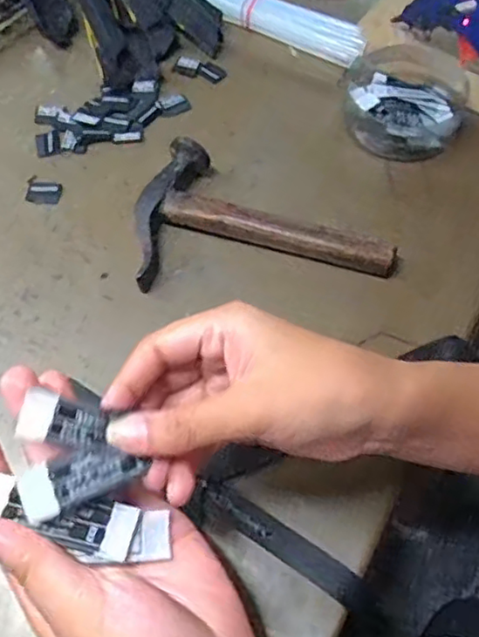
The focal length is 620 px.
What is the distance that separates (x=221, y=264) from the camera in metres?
0.44

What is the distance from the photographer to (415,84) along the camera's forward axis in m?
0.51

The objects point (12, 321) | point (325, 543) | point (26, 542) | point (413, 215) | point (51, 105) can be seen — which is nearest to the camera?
point (26, 542)

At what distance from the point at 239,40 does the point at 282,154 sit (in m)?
0.15

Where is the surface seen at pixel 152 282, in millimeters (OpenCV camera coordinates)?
(-60, -26, 436)

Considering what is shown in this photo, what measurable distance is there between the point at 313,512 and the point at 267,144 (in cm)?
29.2

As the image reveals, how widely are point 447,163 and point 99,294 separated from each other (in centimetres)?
28.6

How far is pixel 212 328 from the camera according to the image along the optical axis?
27.4cm

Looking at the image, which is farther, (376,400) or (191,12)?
(191,12)

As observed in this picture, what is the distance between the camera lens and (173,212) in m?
0.45

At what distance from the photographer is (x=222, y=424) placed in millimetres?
255

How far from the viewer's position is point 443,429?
11.47 inches

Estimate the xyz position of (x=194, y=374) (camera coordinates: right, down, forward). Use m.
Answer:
(-0.021, 0.026, 0.299)

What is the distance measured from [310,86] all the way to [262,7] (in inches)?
3.39

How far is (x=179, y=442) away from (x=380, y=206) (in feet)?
0.95

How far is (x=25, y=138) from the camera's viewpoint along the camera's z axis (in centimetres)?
50.6

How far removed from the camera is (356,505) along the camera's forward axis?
36.6 centimetres

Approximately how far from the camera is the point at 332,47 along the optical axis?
1.746 ft

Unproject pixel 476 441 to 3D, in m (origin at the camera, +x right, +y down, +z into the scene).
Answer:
(0.116, 0.060, 0.303)

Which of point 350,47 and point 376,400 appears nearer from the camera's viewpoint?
point 376,400

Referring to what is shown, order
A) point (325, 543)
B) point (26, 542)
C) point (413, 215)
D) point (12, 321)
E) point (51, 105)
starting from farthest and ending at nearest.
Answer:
point (51, 105), point (413, 215), point (12, 321), point (325, 543), point (26, 542)

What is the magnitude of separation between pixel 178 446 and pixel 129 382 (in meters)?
0.04

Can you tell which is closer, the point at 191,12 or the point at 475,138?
the point at 475,138
